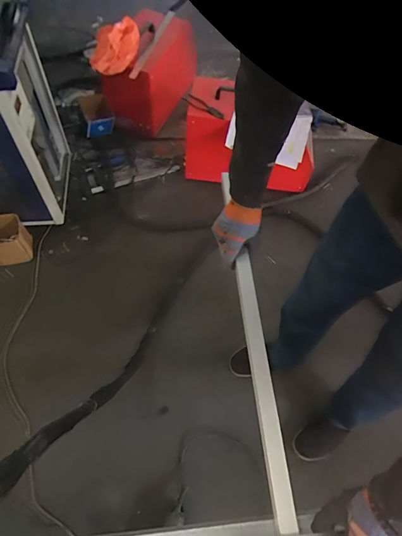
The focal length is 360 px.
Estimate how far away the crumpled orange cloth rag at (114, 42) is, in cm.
146.3
